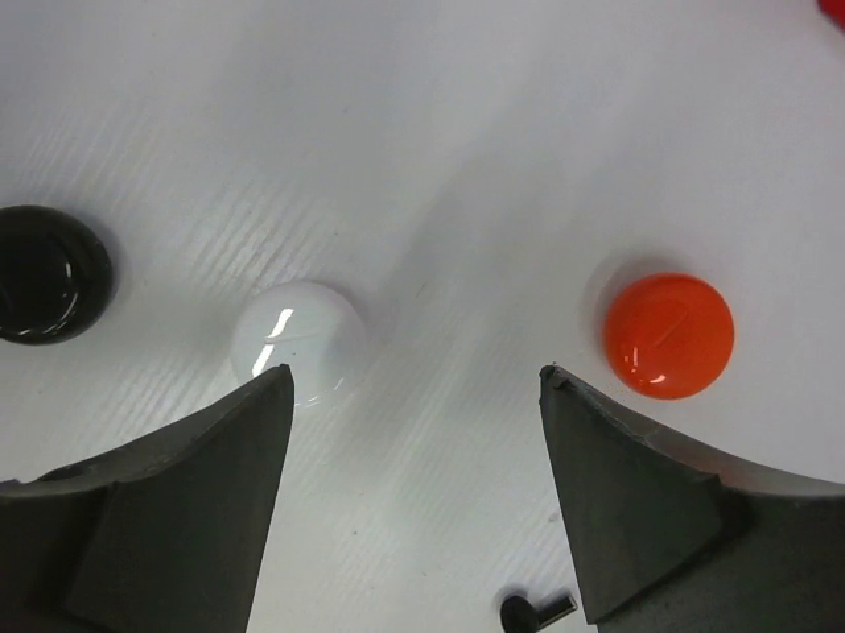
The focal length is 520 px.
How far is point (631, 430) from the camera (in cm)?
9.6
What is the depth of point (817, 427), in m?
0.218
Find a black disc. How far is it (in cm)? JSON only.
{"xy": [57, 276], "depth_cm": 17.4}
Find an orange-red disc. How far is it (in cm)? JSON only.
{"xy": [670, 322], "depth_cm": 18.8}
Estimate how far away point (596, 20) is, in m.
0.194
